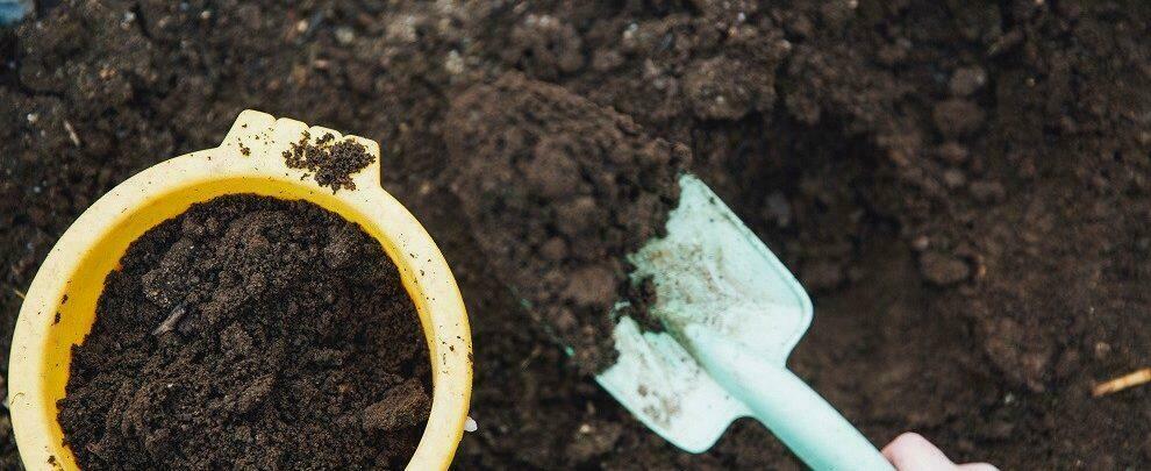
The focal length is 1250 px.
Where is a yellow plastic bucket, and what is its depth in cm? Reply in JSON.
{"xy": [172, 197], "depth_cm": 43.4}
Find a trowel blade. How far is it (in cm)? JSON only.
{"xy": [710, 302], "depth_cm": 51.5}
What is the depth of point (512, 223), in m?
0.486
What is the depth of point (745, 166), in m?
0.542
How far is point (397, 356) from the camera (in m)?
0.447
